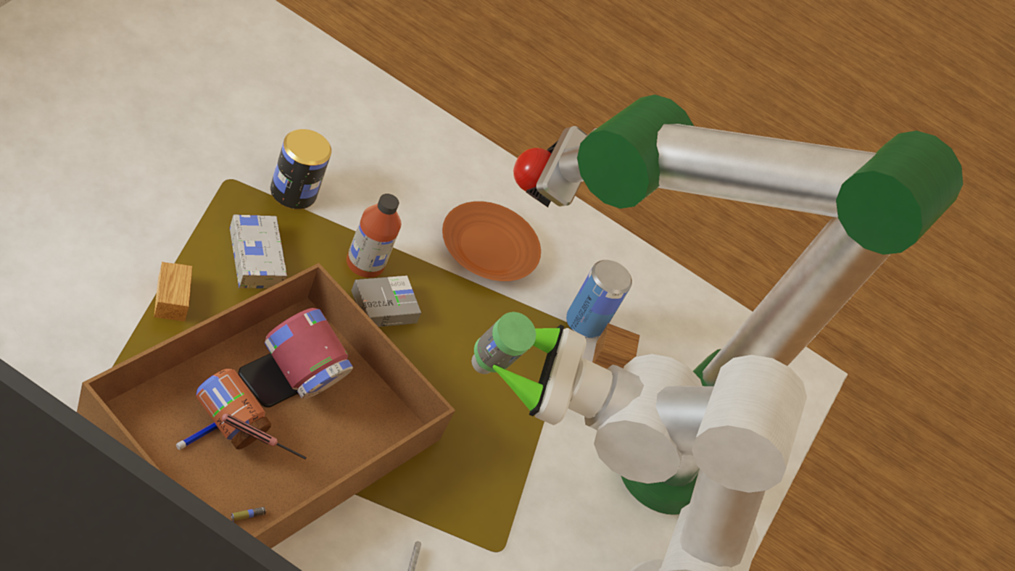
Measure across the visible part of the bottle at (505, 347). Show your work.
Real size: about 4.8 cm
Edges: (488, 330), (516, 358)
Apparent size = sqrt((516 - 488)^2 + (358 - 330)^2) = 40 px
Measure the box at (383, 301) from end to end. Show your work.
Real size: about 9.0 cm
Edges: (357, 304), (416, 298)
Apparent size = sqrt((416 - 357)^2 + (304 - 298)^2) = 59 px
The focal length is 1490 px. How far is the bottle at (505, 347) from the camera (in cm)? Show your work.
Depth = focal length * real size / apparent size = 1490 * 4.8 / 40 = 178.8 cm
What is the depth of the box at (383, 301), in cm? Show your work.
Depth = focal length * real size / apparent size = 1490 * 9.0 / 59 = 227.3 cm
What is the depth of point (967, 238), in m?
4.030
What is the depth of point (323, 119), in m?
2.453
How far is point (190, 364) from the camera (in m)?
2.064
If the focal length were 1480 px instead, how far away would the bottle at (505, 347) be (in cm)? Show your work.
Depth = focal length * real size / apparent size = 1480 * 4.8 / 40 = 177.6 cm
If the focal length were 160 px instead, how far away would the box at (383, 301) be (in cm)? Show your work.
Depth = focal length * real size / apparent size = 160 * 9.0 / 59 = 24.4 cm
